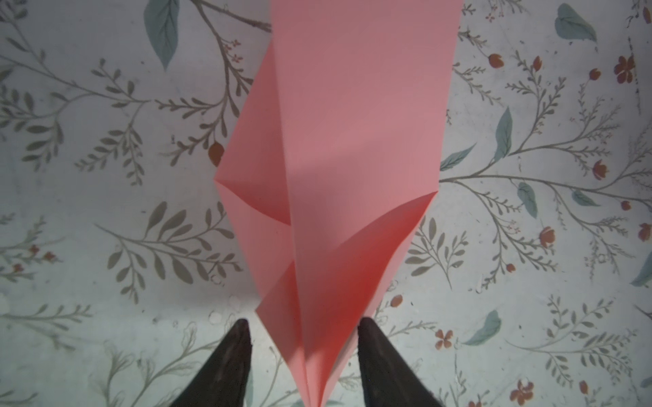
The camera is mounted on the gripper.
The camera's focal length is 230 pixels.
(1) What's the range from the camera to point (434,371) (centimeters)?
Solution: Roughly 13.5 cm from the viewpoint.
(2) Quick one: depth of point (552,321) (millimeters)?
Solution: Around 145 mm.
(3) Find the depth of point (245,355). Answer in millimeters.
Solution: 85 mm from the camera.
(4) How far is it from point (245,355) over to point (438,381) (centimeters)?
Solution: Close to 12.3 cm.
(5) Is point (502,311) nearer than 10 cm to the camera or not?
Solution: no
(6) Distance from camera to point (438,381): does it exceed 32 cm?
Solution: no
